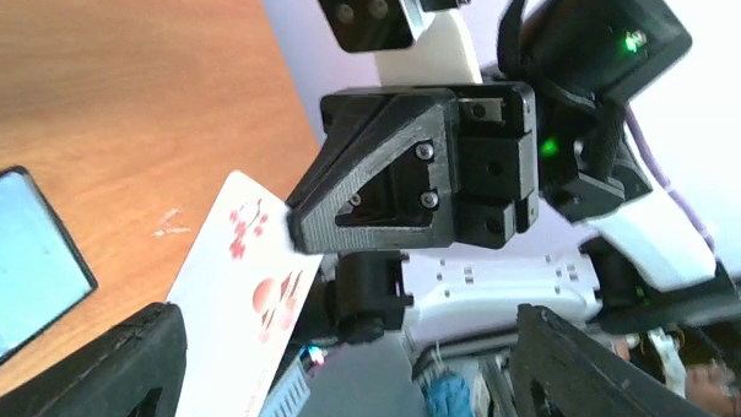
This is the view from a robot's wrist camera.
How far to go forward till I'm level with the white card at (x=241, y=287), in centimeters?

4.4 centimeters

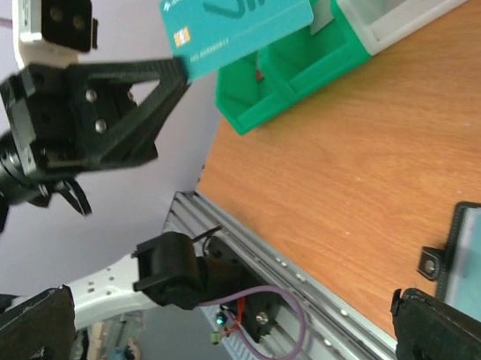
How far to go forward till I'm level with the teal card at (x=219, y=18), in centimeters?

14.0 centimeters

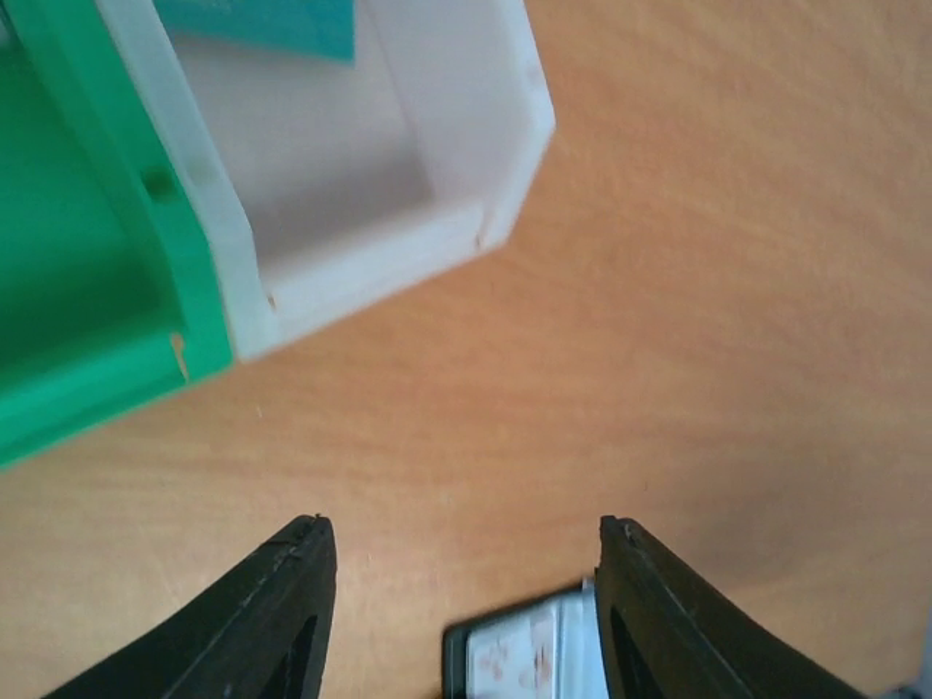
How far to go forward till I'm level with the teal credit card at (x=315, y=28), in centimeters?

18.1 centimeters

